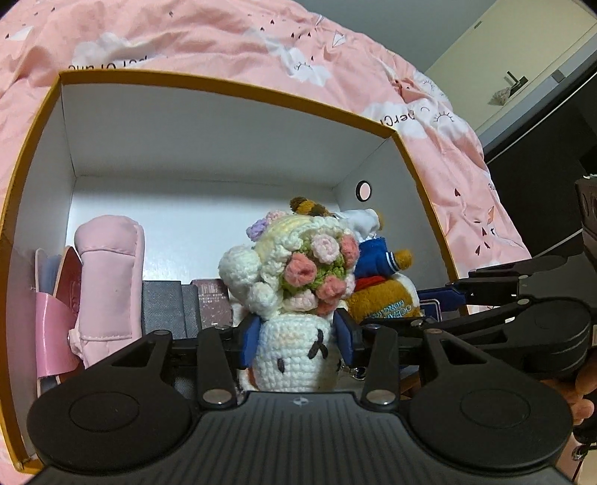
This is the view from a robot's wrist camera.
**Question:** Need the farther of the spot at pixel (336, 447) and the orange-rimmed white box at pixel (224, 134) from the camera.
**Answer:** The orange-rimmed white box at pixel (224, 134) is further away.

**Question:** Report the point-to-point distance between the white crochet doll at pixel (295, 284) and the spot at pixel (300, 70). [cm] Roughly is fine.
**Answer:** The distance is about 54cm.

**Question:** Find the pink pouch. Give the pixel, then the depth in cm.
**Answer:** (108, 276), 11cm

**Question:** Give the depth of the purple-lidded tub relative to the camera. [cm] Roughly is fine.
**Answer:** This photo doesn't show any purple-lidded tub.

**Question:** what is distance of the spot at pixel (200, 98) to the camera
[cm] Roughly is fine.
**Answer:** I'd estimate 17cm.

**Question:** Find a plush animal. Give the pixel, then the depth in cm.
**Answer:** (384, 295), 18cm

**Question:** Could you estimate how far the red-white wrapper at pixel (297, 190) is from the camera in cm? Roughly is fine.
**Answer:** I can't answer that: there isn't a red-white wrapper in the photo.

